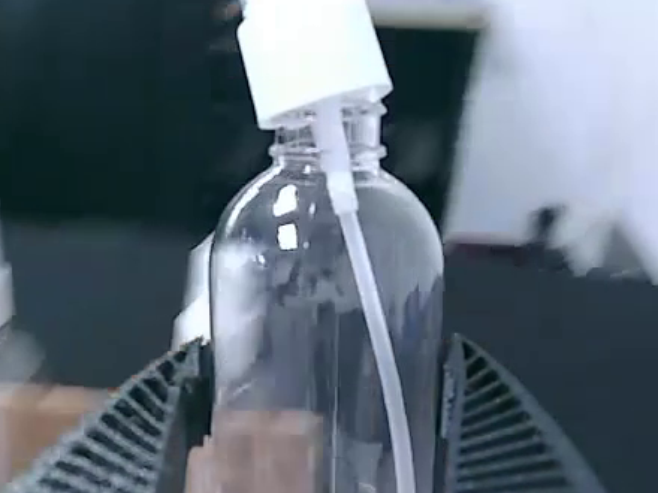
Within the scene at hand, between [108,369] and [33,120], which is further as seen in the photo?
[33,120]

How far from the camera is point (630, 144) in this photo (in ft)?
3.68

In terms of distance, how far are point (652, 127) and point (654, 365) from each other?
0.78 metres

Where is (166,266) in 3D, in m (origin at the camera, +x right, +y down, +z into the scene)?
(-0.107, 0.013, 0.441)

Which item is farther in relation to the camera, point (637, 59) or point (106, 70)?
point (637, 59)

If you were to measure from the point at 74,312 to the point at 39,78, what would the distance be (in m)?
0.41

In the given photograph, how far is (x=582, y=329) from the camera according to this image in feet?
1.34

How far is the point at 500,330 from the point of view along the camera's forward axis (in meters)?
0.40

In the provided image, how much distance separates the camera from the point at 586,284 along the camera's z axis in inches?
17.58

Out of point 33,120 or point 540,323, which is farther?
point 33,120

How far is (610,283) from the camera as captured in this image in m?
0.45

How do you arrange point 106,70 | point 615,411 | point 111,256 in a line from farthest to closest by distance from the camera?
point 106,70, point 111,256, point 615,411

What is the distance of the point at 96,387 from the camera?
0.34 m

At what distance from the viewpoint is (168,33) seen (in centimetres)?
73.1

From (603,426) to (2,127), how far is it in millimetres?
648

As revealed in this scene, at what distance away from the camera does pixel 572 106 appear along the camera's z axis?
1.27 m

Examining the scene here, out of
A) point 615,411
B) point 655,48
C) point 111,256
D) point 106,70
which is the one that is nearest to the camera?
point 615,411

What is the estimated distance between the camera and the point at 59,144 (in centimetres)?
74.5

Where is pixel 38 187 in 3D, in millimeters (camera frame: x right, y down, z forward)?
(-334, -68, 763)

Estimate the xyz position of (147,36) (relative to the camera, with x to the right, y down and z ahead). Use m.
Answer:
(-0.196, -0.227, 0.721)

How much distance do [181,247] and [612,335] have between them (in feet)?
0.90

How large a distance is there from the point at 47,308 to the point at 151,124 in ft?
1.39
